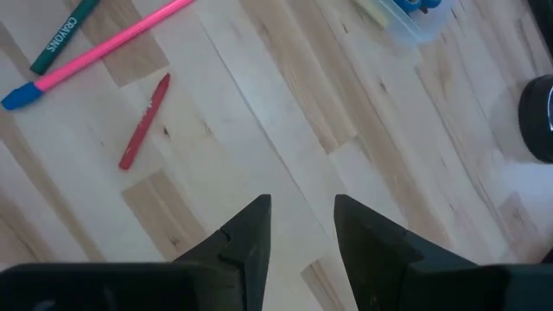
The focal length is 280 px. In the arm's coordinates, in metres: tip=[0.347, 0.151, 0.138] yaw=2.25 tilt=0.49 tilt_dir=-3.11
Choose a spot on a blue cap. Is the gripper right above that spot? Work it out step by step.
Blue cap: pixel (23, 95)
Where the gripper would land: (236, 182)
Offset right in the image: about -0.158 m
Offset up in the image: about 0.066 m
Image right, in the arm's axes = (cos(yaw), sin(yaw)) = (cos(2.25), sin(2.25)) = (-0.628, 0.778)
Image up, in the arm's axes = (-sin(yaw), cos(yaw)) = (-0.778, -0.628)
Move = offset right * image right + offset up * image up = -0.158 * (-0.628, 0.778) + 0.066 * (-0.778, -0.628) = (0.048, -0.164) m
New position = tip + move = (0.347, 0.151) + (0.048, -0.164) = (0.395, -0.013) m
Distance to move = sqrt(0.048^2 + (-0.164)^2) = 0.171 m
Lined up (within 0.02 m)? 0.171 >= 0.02, so no
